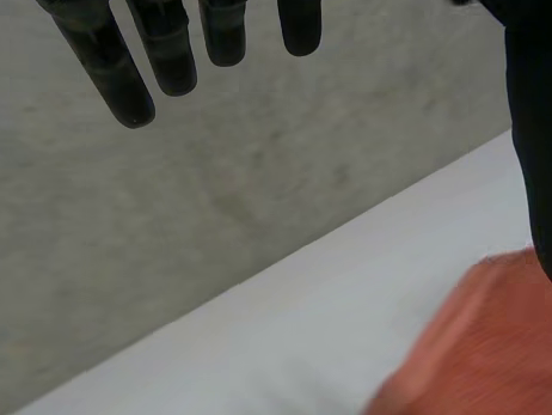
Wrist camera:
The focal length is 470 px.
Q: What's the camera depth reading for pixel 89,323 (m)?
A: 0.61 meters
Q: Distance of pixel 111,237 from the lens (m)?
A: 0.62 meters
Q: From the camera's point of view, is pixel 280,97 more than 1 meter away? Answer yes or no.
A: No
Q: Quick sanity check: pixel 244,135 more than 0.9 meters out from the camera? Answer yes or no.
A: No
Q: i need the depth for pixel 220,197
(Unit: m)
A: 0.66 meters
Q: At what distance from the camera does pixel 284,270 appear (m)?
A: 0.63 meters
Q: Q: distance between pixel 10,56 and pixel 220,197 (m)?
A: 0.29 meters
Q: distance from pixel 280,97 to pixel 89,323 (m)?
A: 0.40 meters
